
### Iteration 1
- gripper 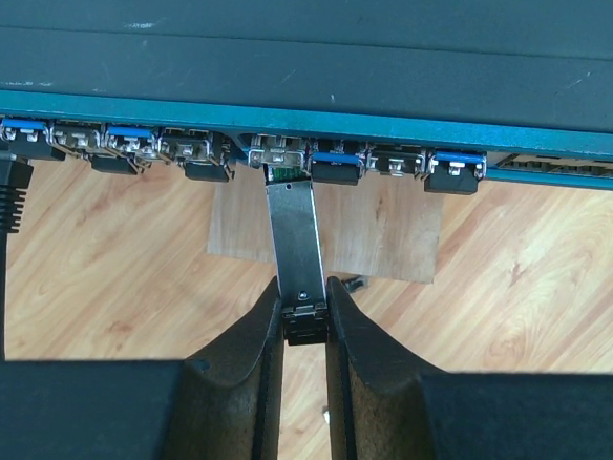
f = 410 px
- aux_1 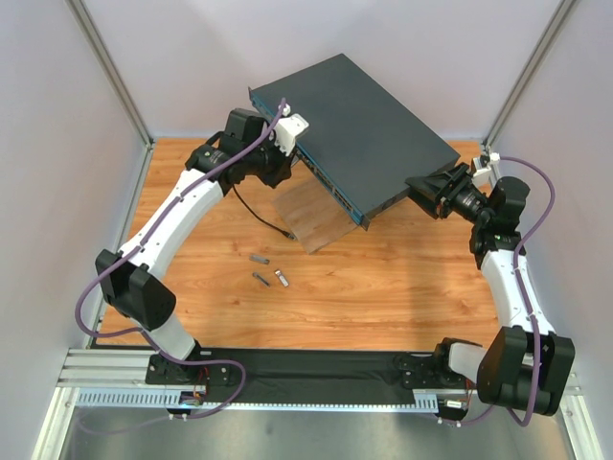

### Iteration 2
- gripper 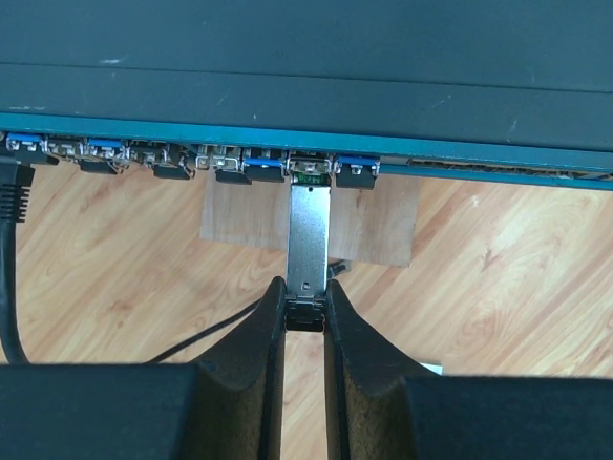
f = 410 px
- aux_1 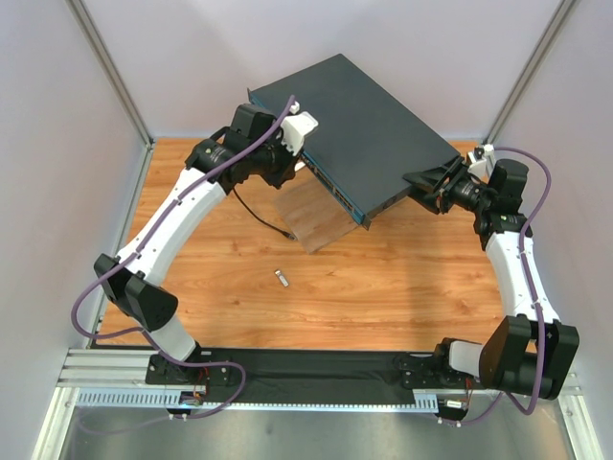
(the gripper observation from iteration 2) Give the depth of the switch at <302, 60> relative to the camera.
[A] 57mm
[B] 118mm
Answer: B
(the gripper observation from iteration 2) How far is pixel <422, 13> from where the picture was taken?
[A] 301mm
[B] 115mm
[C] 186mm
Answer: B
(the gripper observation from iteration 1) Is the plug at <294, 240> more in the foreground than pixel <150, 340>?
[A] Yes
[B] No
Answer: A
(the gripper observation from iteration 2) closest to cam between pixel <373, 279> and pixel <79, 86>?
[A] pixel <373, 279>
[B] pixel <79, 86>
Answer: B
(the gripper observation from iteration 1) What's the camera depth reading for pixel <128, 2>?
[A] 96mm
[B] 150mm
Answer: A
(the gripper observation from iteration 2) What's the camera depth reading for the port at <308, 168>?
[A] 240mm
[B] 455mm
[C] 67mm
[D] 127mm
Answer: D
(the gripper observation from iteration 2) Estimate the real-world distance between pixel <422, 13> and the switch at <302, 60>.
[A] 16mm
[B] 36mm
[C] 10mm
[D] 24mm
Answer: B
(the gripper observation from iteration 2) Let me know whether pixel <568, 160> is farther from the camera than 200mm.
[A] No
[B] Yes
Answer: A
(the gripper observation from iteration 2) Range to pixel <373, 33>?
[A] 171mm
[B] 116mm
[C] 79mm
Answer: B
